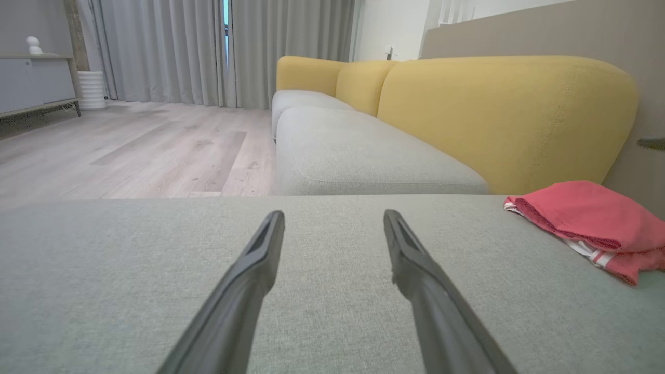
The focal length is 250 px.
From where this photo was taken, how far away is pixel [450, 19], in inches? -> 61 in.
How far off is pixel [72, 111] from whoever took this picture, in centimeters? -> 226 cm.
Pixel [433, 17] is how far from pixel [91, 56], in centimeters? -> 346 cm.
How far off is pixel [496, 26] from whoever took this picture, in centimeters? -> 108 cm.
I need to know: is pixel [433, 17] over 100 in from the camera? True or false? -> False.
